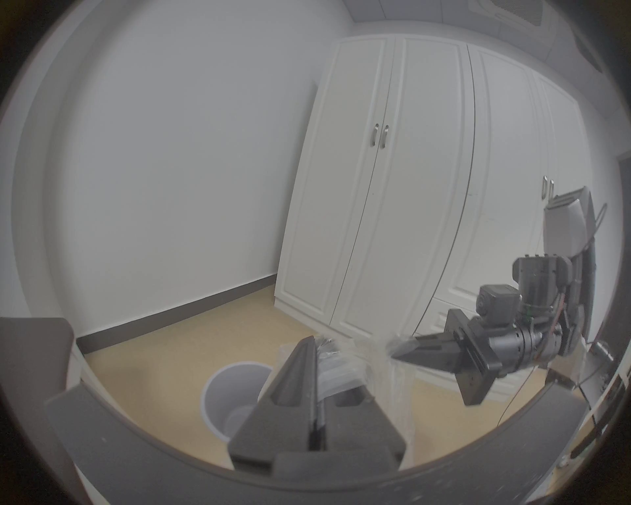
* **front-most of the spot at (x=273, y=208), the spot at (x=371, y=265):** the spot at (x=371, y=265)
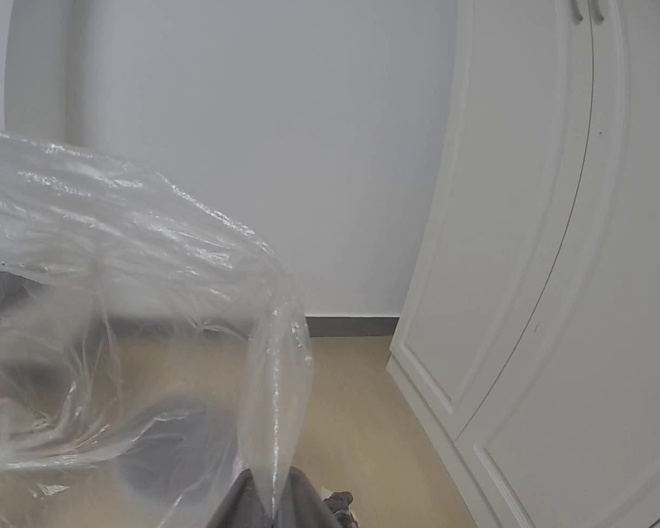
* **front-most of the spot at (x=393, y=382), the spot at (x=452, y=227):** the spot at (x=452, y=227)
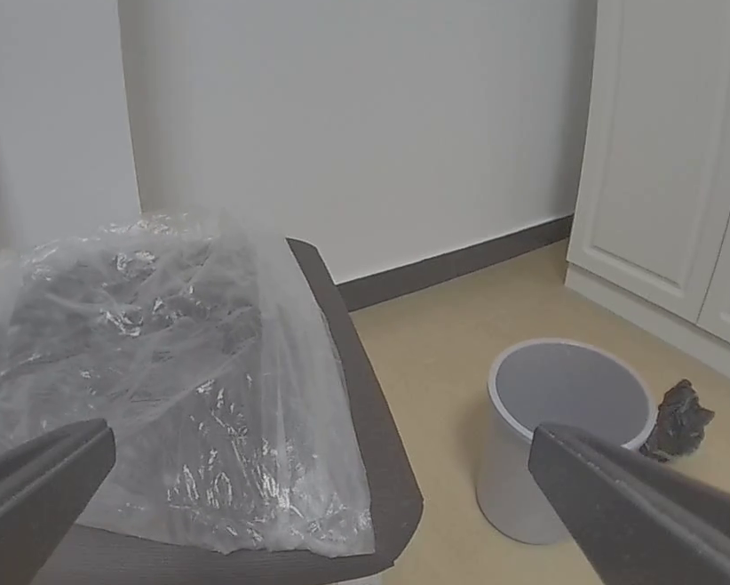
* **front-most of the spot at (x=473, y=139), the spot at (x=19, y=279):** the spot at (x=19, y=279)
